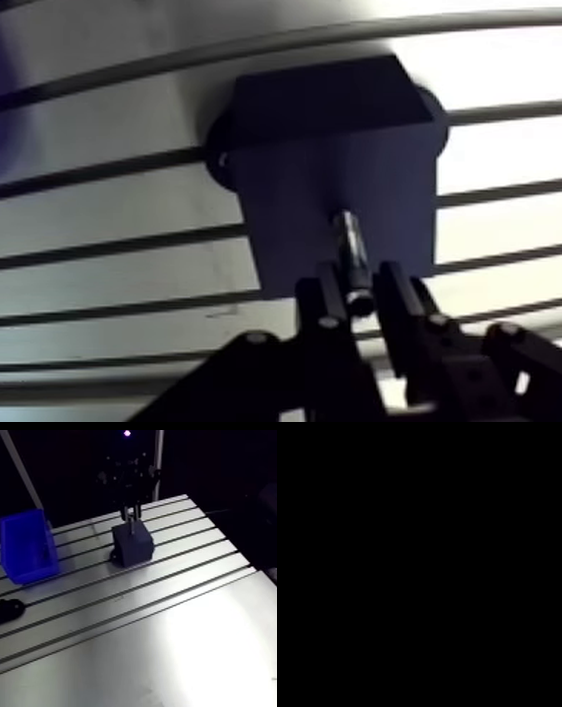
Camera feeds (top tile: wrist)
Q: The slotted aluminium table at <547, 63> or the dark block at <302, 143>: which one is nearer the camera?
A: the dark block
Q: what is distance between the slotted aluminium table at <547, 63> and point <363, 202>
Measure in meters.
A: 0.130 meters
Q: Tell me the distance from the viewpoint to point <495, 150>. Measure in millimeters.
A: 273 millimeters
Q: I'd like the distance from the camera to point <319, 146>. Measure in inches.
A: 7.5 inches
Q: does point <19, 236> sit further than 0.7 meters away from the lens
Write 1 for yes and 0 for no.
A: 0
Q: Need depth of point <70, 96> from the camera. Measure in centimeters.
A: 25.0 centimeters
